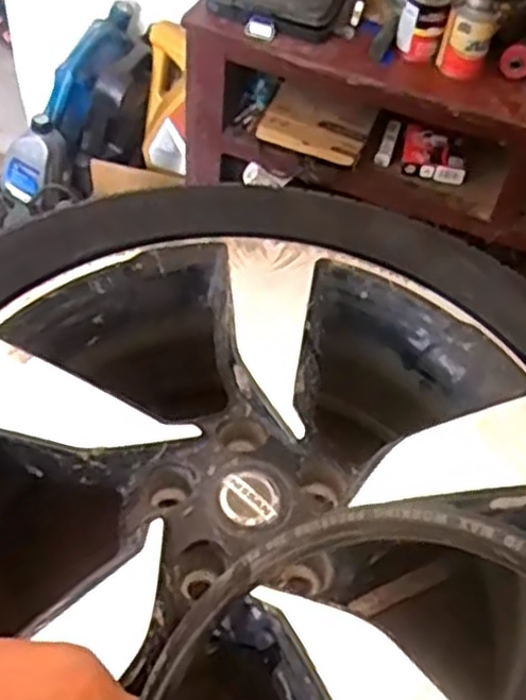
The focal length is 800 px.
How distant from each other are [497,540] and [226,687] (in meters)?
0.503

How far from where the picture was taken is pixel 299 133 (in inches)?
48.13

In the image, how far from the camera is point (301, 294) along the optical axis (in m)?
0.651

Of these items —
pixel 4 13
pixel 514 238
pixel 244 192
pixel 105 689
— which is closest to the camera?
pixel 105 689

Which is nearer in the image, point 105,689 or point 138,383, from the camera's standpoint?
point 105,689

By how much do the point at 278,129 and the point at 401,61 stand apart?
0.682 ft

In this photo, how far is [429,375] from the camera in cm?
66.3

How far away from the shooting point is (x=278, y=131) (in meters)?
1.229

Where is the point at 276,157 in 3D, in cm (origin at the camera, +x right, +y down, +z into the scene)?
(2.1, -30.0, 124.3)

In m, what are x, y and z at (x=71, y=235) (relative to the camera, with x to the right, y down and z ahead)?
(-0.162, -0.097, 0.675)

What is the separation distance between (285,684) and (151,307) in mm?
335

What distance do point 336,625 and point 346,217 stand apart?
36.6 centimetres

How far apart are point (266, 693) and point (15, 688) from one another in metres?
0.389

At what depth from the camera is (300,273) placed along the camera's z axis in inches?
26.33

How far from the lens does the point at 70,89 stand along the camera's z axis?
1.595 m

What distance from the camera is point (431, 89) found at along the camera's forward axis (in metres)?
1.115

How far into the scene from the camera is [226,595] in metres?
0.327

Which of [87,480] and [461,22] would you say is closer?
[87,480]

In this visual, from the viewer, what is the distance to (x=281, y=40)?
3.809 ft

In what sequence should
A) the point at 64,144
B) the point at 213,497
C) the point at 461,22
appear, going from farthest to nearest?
the point at 64,144
the point at 461,22
the point at 213,497

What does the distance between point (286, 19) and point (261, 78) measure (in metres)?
0.183

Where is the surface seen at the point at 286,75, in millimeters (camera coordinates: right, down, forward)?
(37, -433, 1257)
